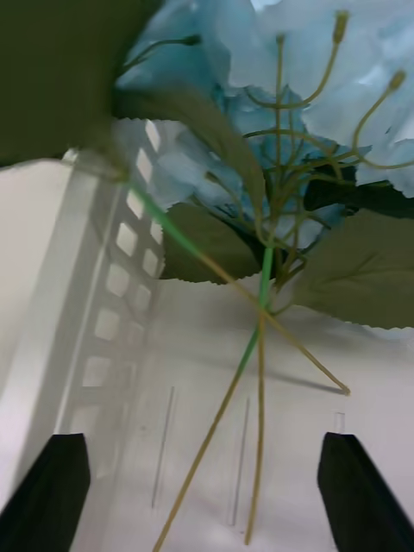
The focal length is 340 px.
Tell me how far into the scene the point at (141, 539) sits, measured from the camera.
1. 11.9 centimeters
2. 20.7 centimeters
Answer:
2
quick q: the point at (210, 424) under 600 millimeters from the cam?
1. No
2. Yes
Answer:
2
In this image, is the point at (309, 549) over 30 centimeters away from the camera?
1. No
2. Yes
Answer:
1
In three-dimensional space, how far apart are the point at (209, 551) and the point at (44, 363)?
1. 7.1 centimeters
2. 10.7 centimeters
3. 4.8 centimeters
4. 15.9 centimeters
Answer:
4
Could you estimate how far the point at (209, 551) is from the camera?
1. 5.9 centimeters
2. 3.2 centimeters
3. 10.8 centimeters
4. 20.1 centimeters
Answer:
4
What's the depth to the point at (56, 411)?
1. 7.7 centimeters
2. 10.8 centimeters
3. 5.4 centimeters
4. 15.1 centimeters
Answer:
4
